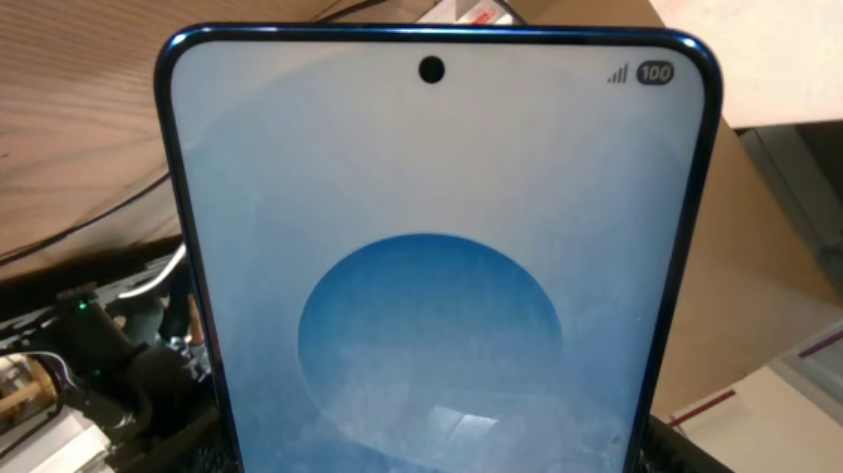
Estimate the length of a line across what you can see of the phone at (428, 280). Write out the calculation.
Real size ~ 7.9 cm
Endpoints: (195, 278), (677, 283)
Size in the image = sqrt((677 - 195)**2 + (283 - 278)**2) = 482 px
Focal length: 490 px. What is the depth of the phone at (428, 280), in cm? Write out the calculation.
Depth = focal length * real size / size in the image = 490 * 7.9 / 482 = 8.0 cm
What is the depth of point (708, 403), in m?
2.881
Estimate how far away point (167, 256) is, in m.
0.579
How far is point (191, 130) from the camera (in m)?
0.073
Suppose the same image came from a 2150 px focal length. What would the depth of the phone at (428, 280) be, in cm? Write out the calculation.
Depth = focal length * real size / size in the image = 2150 * 7.9 / 482 = 35.2 cm
